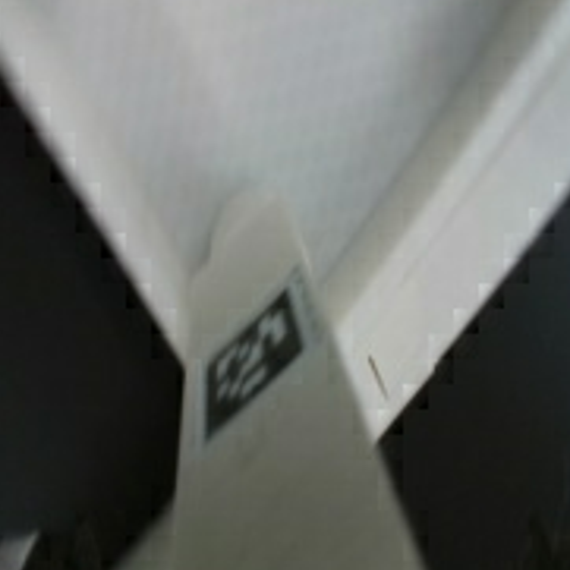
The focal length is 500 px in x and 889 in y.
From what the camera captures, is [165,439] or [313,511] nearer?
[313,511]

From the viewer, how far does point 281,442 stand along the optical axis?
0.08m

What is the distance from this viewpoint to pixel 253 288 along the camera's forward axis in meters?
0.12

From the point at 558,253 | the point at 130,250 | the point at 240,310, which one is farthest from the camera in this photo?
the point at 558,253

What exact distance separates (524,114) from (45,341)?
0.538ft

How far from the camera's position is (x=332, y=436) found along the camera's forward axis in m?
0.07

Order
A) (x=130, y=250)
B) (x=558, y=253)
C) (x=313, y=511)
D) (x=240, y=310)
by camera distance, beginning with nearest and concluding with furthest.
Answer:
1. (x=313, y=511)
2. (x=240, y=310)
3. (x=130, y=250)
4. (x=558, y=253)

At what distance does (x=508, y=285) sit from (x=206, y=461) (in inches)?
5.84

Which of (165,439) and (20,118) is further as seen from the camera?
(165,439)

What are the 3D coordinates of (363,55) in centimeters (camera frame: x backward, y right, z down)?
(-17.1, 2.7, -4.4)

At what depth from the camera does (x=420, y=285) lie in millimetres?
159

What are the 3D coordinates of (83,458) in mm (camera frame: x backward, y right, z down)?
(-184, -75, 36)

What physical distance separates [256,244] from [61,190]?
0.239 feet

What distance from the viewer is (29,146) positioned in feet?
0.53

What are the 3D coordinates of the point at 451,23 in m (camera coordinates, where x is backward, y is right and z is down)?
(-0.173, 0.057, -0.050)

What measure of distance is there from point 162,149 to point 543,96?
0.12 metres

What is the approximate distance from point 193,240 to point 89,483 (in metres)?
0.07

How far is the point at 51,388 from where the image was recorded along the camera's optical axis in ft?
0.58

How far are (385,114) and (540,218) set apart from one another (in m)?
0.05

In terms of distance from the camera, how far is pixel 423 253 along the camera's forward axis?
6.21 inches

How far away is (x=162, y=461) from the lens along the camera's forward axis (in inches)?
7.44

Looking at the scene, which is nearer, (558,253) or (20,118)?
(20,118)

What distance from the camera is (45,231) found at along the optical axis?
16.8 centimetres
